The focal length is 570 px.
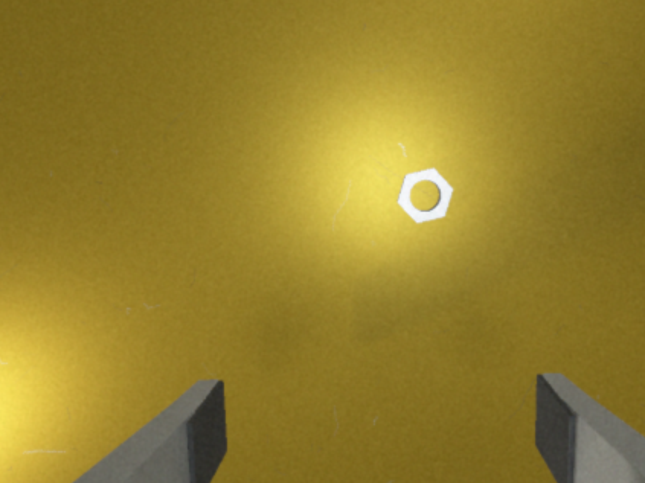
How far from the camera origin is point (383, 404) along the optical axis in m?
0.204

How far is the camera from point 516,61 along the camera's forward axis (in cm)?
18.6

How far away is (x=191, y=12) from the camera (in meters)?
0.194

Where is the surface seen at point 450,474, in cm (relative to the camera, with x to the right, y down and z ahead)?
(4.7, 8.6, 20.4)

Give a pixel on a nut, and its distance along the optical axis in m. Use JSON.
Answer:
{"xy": [441, 201], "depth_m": 0.185}

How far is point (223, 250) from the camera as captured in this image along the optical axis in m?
0.203

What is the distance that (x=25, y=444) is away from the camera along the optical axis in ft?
0.715

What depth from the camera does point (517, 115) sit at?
0.616 feet

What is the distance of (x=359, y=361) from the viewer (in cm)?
20.3

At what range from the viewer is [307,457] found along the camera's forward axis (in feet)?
0.684
